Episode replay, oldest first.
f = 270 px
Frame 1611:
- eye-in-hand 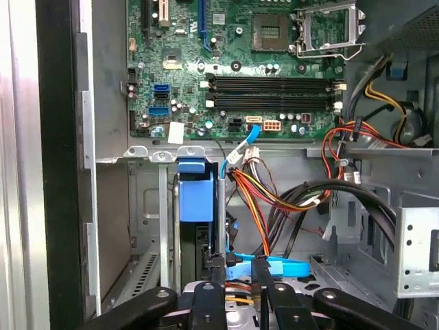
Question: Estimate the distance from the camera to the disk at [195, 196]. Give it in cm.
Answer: 17.7 centimeters.

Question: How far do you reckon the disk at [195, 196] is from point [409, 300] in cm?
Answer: Approximately 17.5 centimeters.

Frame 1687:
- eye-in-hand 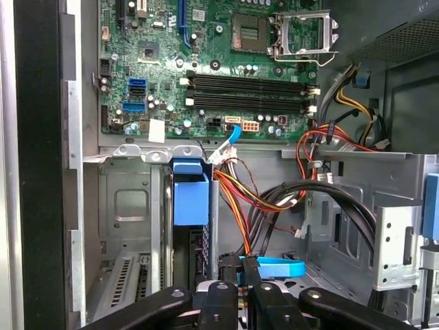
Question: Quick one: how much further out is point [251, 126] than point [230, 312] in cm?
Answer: The gap is 22.5 centimeters.

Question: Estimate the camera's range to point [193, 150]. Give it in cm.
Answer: Its depth is about 16.4 centimeters.

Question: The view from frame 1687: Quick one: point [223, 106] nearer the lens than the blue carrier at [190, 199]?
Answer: No.

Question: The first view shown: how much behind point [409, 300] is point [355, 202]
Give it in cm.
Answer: Looks like 9.0 centimeters.

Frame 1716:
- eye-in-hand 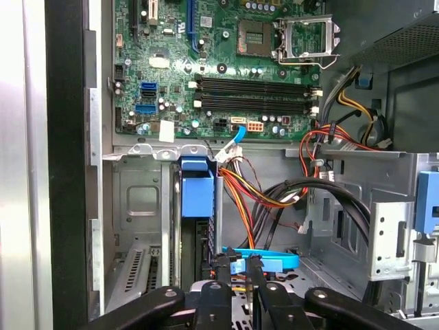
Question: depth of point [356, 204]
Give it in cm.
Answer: The camera is 25.8 centimeters from point [356, 204].

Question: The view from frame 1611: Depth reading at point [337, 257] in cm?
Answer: Its depth is about 33.8 centimeters.

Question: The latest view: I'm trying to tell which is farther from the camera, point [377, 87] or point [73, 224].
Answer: Probably point [377, 87].

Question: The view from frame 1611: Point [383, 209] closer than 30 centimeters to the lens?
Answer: Yes.

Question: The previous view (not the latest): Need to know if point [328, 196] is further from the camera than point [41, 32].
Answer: Yes.

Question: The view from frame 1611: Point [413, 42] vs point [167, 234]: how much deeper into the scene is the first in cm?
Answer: Point [413, 42] is farther by 9.2 centimeters.

